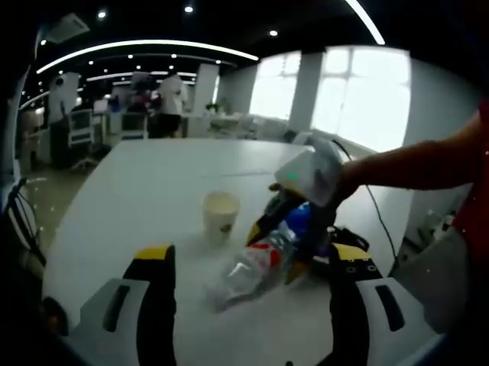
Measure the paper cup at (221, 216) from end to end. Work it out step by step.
Actual size: about 9.8 cm
Edges: (221, 191), (221, 243)
Apparent size = 243 - 191 = 52 px
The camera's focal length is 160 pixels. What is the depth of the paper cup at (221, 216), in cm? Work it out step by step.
Depth = focal length * actual size / apparent size = 160 * 9.8 / 52 = 30.2 cm
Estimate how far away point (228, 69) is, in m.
5.254
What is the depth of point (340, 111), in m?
2.291
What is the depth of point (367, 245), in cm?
27.7
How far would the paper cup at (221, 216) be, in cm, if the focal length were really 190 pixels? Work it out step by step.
Depth = focal length * actual size / apparent size = 190 * 9.8 / 52 = 35.8 cm
